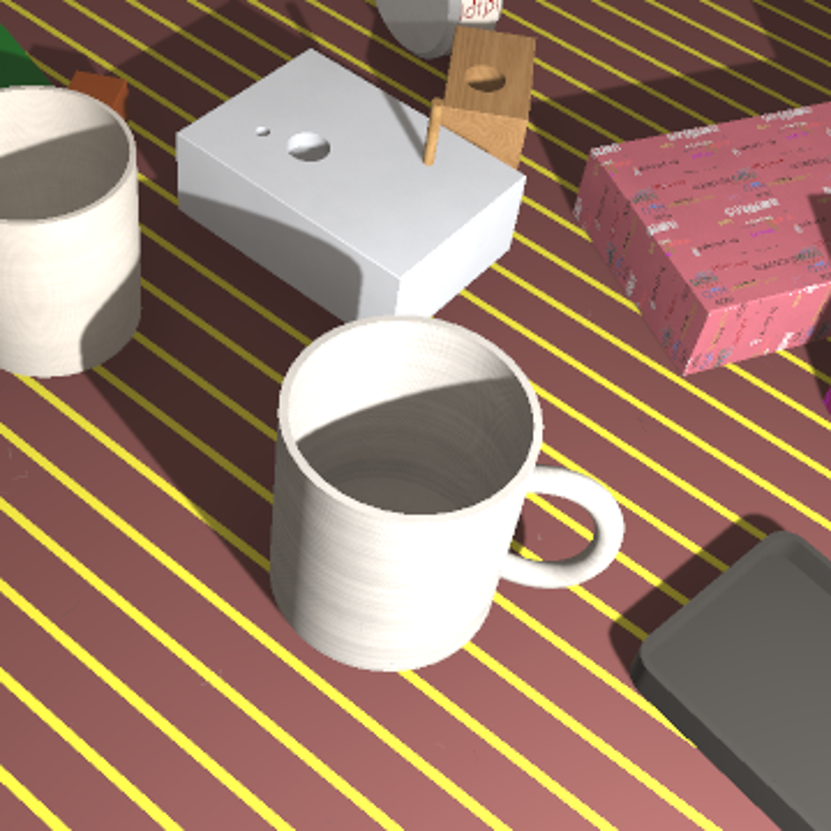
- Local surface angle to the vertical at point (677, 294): 1°
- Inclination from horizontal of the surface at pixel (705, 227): 0°
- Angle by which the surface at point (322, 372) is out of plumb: 0°
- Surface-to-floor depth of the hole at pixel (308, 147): 8 mm
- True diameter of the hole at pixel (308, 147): 20 mm
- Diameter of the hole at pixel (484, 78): 20 mm
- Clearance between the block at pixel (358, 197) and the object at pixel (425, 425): 68 mm
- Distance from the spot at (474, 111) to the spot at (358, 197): 83 mm
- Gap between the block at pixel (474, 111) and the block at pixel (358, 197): 10 mm
